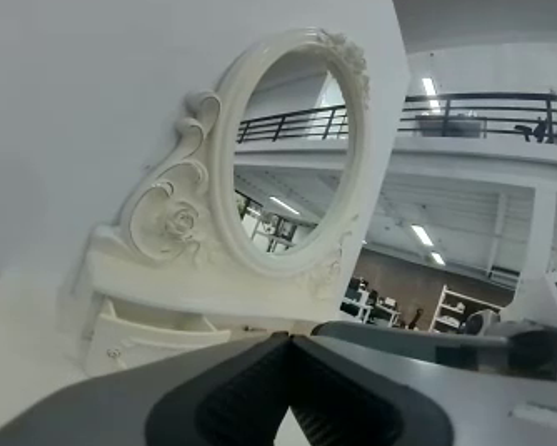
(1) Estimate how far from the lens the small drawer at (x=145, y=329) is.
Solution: roughly 0.244 m
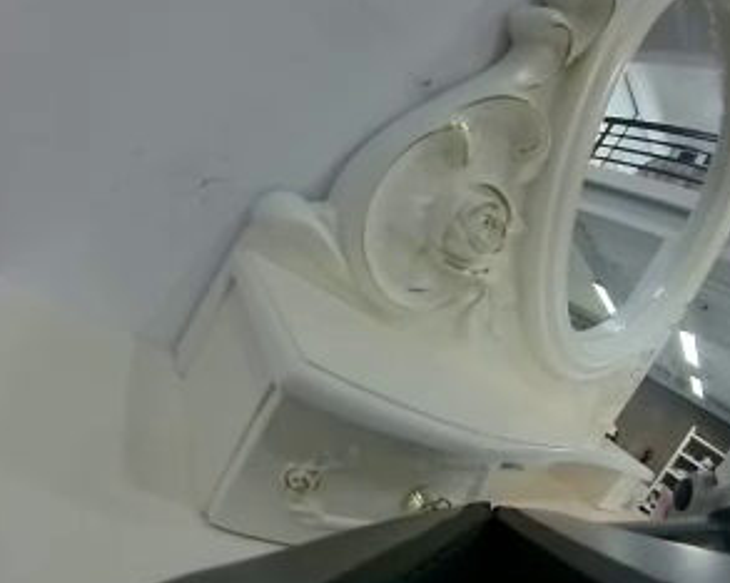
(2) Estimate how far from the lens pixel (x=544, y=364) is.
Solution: roughly 0.390 m
